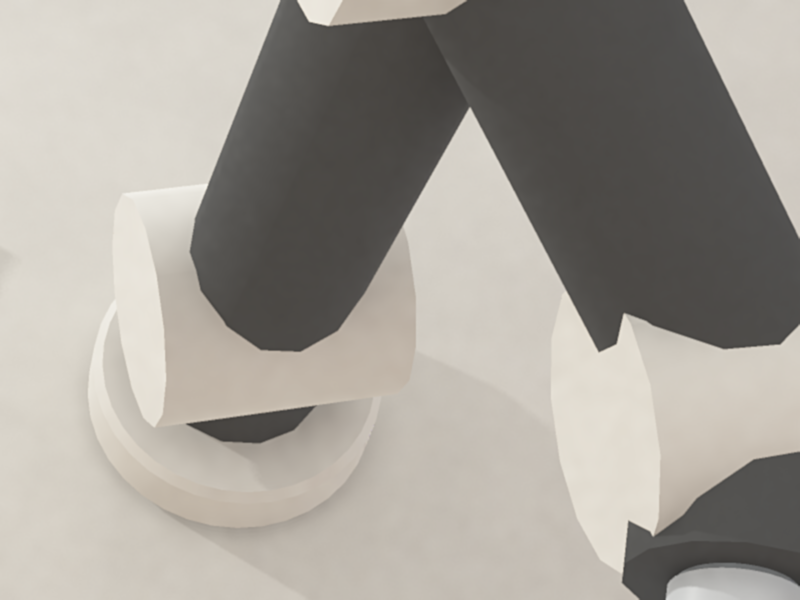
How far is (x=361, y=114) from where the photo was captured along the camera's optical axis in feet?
3.432

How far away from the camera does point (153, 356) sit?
1.277m

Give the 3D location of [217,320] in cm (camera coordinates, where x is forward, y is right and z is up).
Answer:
(125.4, -7.9, -0.9)

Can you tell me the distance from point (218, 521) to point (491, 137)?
0.438m

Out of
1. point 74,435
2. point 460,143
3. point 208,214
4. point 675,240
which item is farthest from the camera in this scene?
point 460,143

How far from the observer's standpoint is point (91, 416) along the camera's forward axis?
54.30 inches

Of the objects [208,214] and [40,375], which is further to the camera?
[40,375]

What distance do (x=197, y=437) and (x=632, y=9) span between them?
47.6cm

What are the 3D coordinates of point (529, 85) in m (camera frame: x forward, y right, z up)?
(0.939, 0.042, 0.070)

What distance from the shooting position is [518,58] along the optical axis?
3.069 ft

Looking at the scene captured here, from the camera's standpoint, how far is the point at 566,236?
97.0 centimetres

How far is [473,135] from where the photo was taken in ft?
4.946

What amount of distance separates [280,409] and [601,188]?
38.8cm

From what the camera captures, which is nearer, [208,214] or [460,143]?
[208,214]

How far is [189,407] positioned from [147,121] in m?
0.245

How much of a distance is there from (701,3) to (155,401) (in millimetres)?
452

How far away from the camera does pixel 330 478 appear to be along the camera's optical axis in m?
1.359

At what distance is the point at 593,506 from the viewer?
40.58 inches

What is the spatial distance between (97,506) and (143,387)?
0.276 feet

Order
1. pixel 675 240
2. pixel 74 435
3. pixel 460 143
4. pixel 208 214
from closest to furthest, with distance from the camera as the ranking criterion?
1. pixel 675 240
2. pixel 208 214
3. pixel 74 435
4. pixel 460 143

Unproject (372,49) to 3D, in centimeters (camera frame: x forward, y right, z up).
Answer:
(100.2, -1.0, 8.7)

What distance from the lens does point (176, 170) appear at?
4.800 ft
